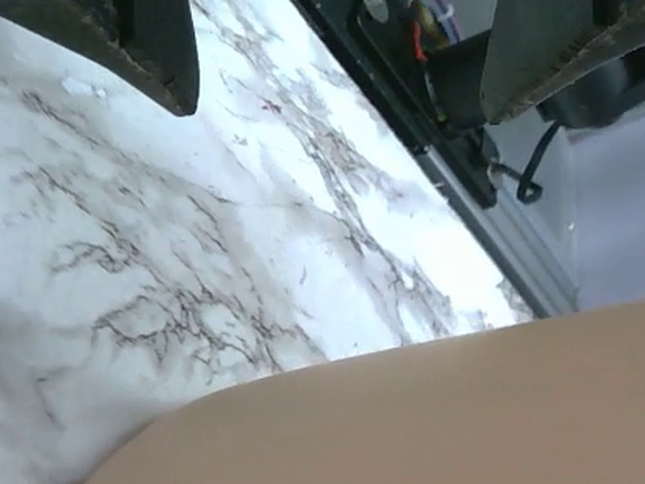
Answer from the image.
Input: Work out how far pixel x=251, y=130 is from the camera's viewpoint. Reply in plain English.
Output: Roughly 305 mm.
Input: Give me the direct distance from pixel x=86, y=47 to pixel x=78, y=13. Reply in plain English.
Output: That's roughly 15 mm.
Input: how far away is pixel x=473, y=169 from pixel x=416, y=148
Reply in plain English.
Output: Best guess: 65 mm.
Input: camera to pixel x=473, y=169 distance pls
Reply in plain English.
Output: I'd estimate 491 mm.
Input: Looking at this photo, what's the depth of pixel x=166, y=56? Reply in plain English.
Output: Estimated at 114 mm.
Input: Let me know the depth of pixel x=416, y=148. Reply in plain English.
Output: The depth is 450 mm.
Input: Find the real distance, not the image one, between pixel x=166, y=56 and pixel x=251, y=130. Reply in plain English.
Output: My estimate is 193 mm.
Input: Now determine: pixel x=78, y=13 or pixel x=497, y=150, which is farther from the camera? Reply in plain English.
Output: It's pixel x=497, y=150.
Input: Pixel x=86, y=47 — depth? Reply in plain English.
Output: 96 mm.
